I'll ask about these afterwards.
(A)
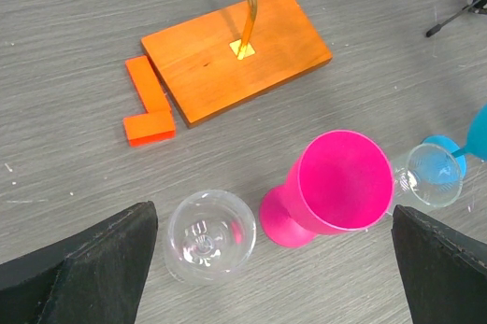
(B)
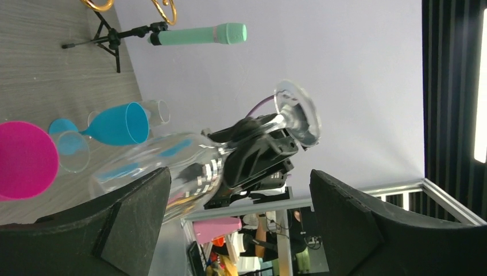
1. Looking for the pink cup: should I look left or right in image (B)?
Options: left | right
left
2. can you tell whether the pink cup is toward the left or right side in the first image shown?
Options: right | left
right
